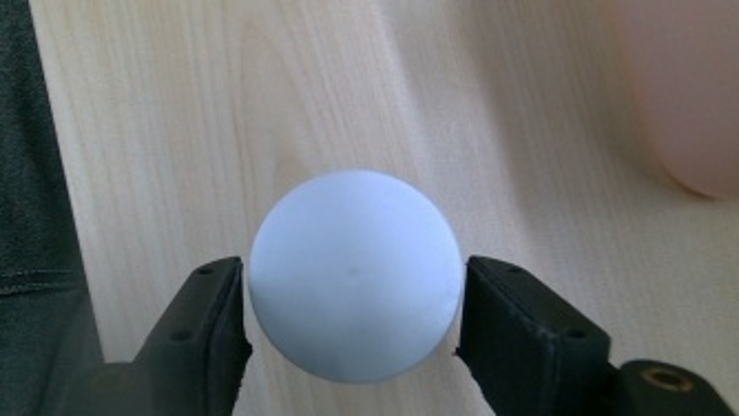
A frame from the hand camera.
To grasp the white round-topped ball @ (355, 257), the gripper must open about 3.6 cm.
